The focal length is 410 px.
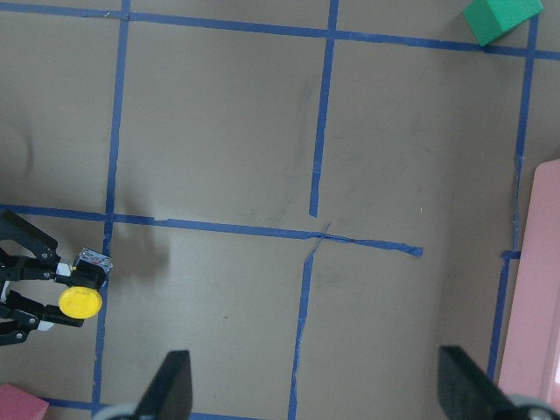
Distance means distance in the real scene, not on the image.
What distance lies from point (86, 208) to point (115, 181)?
0.159ft

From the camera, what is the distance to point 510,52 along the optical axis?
1.554 ft

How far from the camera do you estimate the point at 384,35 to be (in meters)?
0.474

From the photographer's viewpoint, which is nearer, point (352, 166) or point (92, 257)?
point (92, 257)

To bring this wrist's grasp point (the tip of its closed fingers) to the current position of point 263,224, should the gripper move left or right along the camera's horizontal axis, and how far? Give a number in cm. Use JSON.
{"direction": "left", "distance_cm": 3.3}

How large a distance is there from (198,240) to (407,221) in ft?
0.824

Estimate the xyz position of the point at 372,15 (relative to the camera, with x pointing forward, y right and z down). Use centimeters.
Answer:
(47.3, 10.6, -22.9)

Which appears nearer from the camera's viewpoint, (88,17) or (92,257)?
(92,257)

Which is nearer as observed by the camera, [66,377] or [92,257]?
[92,257]

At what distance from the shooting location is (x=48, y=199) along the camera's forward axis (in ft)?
1.603

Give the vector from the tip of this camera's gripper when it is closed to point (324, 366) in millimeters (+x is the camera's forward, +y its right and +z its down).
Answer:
(333, 40, 130)

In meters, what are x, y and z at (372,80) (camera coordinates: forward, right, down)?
(0.477, 0.107, -0.153)

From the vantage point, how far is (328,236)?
0.487 m

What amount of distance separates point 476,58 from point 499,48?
0.029 m

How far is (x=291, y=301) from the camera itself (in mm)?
491

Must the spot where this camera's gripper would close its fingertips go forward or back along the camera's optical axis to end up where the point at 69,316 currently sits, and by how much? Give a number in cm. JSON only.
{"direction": "forward", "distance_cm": 22.5}

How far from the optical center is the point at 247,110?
48.0 cm

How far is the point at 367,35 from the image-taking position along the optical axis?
18.69 inches

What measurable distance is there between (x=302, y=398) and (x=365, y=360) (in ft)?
0.296

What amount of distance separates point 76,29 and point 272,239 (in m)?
0.340

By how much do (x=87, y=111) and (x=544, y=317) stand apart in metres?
0.557

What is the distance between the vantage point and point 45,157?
0.486m

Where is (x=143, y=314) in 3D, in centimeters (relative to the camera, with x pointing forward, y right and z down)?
(49.3, -16.8, 12.5)

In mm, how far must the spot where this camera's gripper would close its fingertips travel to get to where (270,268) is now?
330

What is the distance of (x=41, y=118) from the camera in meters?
0.484
